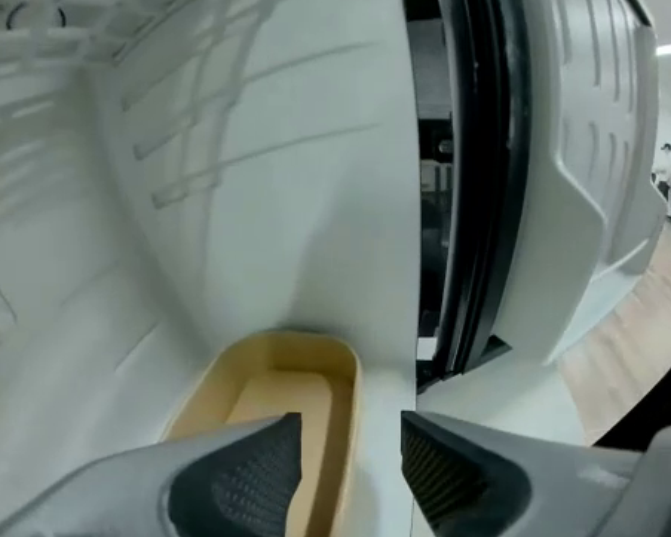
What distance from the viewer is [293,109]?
106 millimetres

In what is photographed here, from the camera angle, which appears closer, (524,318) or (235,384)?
(524,318)

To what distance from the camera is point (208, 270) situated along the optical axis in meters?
0.170

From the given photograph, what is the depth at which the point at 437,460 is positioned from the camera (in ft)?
0.206

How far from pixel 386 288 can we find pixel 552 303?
0.368ft

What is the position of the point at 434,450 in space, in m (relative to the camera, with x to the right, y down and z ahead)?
(0.038, 0.072, 0.066)

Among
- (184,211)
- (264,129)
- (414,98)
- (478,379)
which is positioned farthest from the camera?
(478,379)

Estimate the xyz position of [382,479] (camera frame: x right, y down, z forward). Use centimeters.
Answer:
(2.7, 13.6, 10.4)

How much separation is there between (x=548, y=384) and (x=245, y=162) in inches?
13.35

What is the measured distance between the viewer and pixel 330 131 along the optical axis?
10.8 centimetres

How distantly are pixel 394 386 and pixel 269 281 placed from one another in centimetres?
12.9

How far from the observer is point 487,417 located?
15.7cm

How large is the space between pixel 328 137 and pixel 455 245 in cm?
9.3

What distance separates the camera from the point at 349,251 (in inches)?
5.46

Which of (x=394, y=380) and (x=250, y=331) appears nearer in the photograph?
(x=394, y=380)

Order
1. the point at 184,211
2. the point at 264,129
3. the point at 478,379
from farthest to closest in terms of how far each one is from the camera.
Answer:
1. the point at 478,379
2. the point at 184,211
3. the point at 264,129

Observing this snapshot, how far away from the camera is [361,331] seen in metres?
0.168

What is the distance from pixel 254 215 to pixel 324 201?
0.153 ft

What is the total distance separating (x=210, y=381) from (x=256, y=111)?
180 millimetres

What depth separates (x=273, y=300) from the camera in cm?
17.1

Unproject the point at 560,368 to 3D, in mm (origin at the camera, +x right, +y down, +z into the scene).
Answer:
(258, 107, 166)

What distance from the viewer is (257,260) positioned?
15.6 centimetres
